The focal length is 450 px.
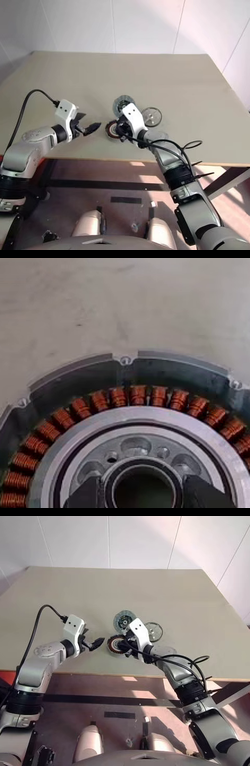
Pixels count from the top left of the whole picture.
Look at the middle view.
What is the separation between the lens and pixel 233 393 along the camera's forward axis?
4.85 inches

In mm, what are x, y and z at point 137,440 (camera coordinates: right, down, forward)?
(3, 14, 108)

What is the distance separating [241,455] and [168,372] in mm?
34

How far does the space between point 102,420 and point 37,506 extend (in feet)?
0.09

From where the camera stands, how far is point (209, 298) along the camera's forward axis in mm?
187

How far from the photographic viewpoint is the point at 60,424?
114 mm

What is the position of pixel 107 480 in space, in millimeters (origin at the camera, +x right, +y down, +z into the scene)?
(-4, 22, 101)

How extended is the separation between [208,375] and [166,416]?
0.02 m

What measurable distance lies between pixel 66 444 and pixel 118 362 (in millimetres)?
33

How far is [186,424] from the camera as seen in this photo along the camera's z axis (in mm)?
109

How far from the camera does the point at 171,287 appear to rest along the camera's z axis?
0.19m

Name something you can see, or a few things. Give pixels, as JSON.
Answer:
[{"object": "small metal ring", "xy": [142, 497]}]

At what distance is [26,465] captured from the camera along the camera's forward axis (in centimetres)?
10.6

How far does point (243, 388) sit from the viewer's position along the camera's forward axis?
0.12 meters

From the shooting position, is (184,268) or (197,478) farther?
(184,268)

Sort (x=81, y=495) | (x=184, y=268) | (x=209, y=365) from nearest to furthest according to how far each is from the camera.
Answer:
(x=81, y=495) → (x=209, y=365) → (x=184, y=268)

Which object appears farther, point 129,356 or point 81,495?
point 129,356

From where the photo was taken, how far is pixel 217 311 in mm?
182
